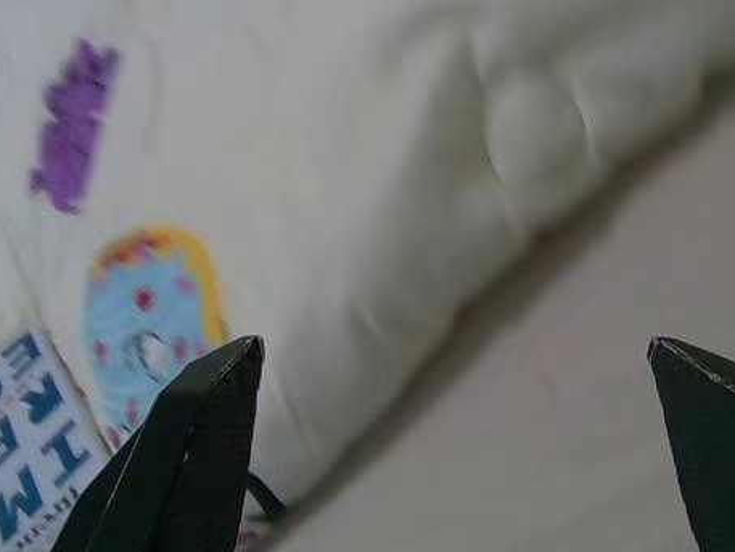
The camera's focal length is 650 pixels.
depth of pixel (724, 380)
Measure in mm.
I'd estimate 88 millimetres.

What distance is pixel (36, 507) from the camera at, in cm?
Roughly 38 centimetres.

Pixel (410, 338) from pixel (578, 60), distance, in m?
That's roughly 0.11 metres.

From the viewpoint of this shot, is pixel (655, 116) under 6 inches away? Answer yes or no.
No

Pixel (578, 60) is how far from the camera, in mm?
It's roughly 206 millimetres from the lens.

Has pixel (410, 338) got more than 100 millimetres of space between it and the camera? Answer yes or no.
Yes

